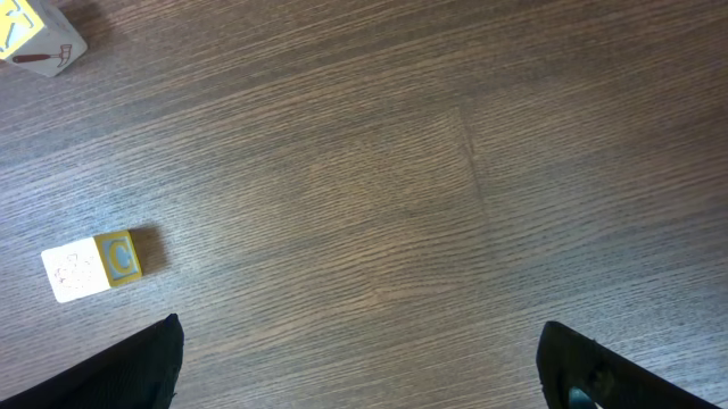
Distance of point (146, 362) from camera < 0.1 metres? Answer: yes
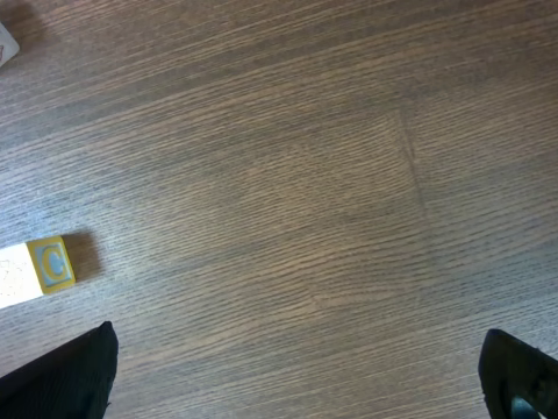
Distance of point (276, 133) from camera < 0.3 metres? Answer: yes
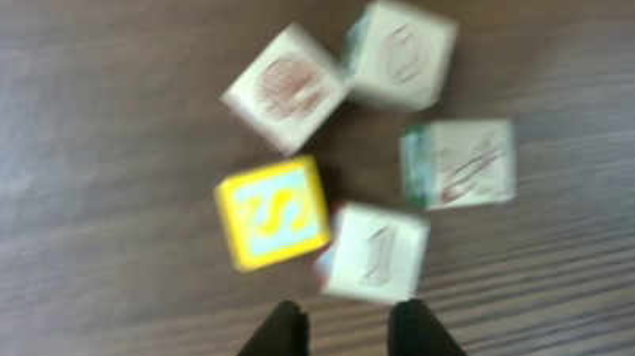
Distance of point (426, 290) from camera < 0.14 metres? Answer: no
